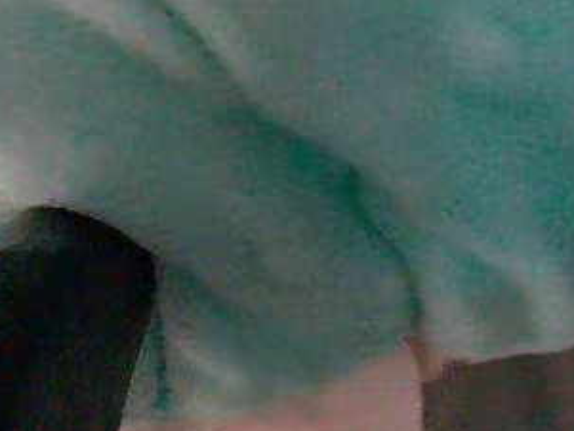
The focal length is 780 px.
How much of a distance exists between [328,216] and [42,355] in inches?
1.41

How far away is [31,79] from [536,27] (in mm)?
52

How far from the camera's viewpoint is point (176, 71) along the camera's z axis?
0.263 feet

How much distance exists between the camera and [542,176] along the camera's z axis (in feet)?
0.29

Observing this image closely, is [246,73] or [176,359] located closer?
[246,73]

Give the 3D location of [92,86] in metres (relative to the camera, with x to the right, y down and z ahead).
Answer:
(-0.020, -0.013, 0.080)

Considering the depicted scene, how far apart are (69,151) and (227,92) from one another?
0.02 meters

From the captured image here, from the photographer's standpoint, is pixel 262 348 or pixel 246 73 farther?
pixel 262 348

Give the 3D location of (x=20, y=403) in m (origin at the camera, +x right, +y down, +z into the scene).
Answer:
(-0.022, 0.015, 0.066)

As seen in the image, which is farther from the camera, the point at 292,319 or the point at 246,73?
the point at 292,319

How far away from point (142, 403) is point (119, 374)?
2.2 cm

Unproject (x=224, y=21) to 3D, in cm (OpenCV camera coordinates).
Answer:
(-0.6, -1.9, 7.4)

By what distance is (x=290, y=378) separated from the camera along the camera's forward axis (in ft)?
0.35

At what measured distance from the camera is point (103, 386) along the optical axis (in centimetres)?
8.2

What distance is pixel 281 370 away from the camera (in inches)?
4.17

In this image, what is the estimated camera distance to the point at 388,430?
0.12 metres

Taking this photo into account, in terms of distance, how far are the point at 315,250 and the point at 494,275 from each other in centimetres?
2.3

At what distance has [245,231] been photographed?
8.9 centimetres

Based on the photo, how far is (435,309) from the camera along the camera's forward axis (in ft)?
0.33

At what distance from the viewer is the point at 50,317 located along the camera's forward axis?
0.07 metres
